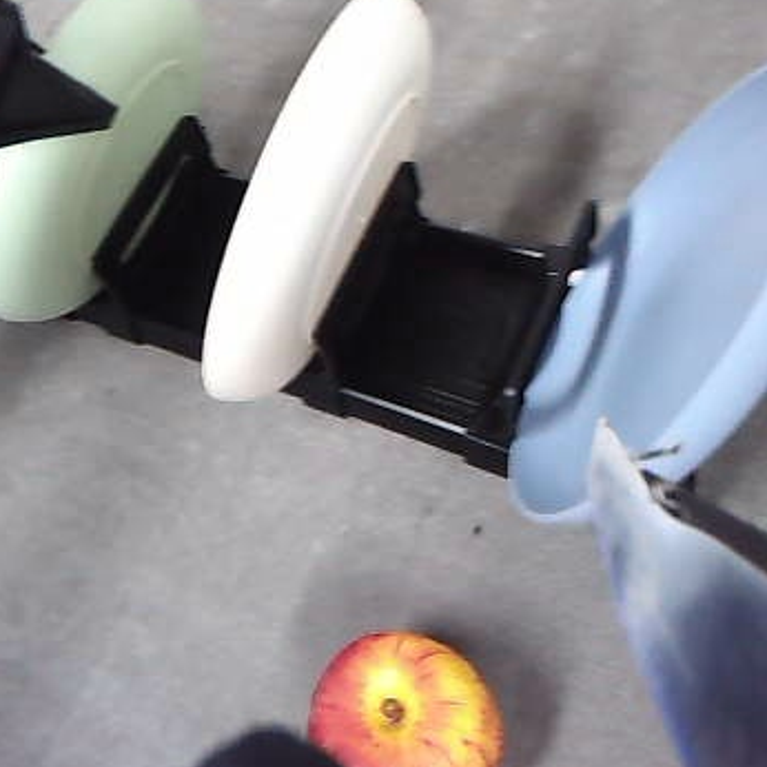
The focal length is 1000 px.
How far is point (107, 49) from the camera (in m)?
0.445
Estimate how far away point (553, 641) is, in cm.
42.4
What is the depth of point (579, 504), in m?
0.346
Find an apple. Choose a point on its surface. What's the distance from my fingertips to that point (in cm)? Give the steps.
Where the fingertips would meet: at (253, 475), depth ≈ 13.4 cm
Apple: at (406, 717), depth ≈ 37.0 cm
Forward = object depth − fingertip depth = 37.0 − 13.4 = 23.6 cm
Right of the fingertips ≈ 5.6 cm
Down from the fingertips ≈ 13.4 cm
Straight-line distance = √(forward² + right² + down²) = √(23.6² + 5.6² + 13.4²) = 27.7 cm
